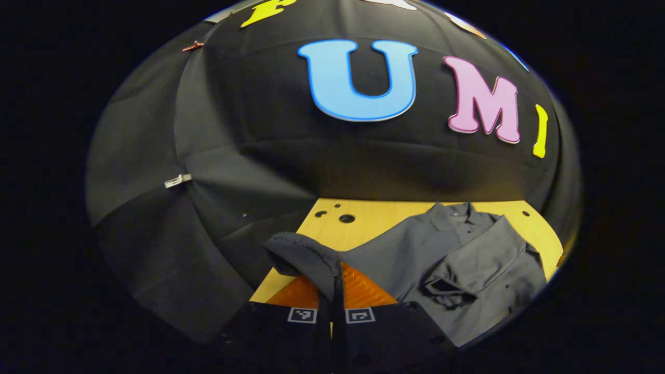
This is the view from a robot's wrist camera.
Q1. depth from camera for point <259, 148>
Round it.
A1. 0.47 meters.

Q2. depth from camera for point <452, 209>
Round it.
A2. 0.49 meters.

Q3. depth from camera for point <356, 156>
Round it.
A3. 0.47 meters.

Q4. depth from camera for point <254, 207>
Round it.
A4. 0.55 meters.

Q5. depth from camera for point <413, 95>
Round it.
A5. 0.33 meters.

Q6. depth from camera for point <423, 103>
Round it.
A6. 0.34 meters.

